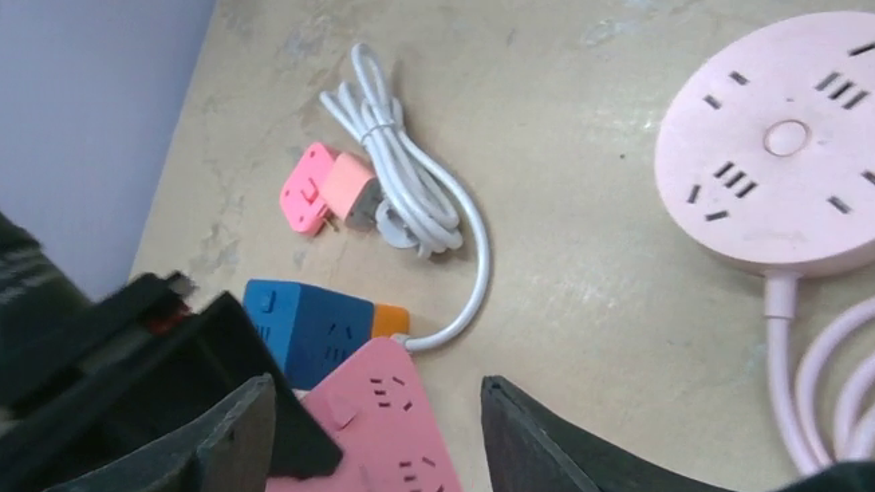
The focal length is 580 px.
Prompt: After spinning the image a half circle, would the round pink socket hub lie right or left of centre?
A. left
B. right
Response: A

Prompt: If you stood in front of the camera facing into its lens, which hand would be on the side of the round pink socket hub: left or right?
A. left
B. right
Response: A

